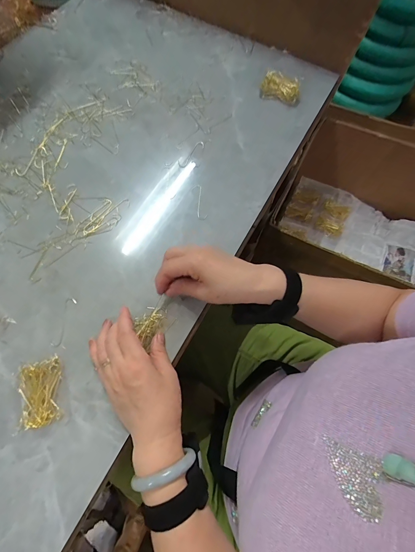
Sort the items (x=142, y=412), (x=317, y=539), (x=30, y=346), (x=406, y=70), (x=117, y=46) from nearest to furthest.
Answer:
(x=317, y=539) < (x=142, y=412) < (x=30, y=346) < (x=117, y=46) < (x=406, y=70)

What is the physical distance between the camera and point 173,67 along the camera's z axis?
1.865 ft

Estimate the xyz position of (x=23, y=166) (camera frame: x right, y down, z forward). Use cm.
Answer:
(-29.5, -17.5, 44.8)

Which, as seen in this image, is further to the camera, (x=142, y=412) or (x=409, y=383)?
(x=142, y=412)

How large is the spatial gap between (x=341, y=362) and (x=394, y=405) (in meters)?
0.058

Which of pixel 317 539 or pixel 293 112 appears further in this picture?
pixel 293 112

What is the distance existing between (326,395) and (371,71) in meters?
1.661

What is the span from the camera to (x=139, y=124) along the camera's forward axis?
19.92 inches

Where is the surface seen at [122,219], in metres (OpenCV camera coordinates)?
(-0.127, -0.083, 0.418)

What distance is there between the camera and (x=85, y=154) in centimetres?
46.4

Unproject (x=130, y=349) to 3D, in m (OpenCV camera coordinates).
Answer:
(-0.082, 0.079, 0.291)

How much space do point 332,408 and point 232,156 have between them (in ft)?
1.301

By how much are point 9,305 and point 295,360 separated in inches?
17.60

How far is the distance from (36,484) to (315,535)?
0.279 m

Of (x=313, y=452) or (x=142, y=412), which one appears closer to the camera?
(x=313, y=452)

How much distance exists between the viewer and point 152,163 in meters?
0.470

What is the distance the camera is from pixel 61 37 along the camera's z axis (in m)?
0.590

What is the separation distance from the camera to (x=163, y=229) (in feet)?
1.368

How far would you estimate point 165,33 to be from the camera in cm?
62.1

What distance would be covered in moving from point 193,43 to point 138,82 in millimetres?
170

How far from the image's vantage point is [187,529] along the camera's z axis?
242 millimetres

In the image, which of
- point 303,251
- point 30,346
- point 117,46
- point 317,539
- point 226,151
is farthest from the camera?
point 117,46

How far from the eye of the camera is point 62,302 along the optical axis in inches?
14.29
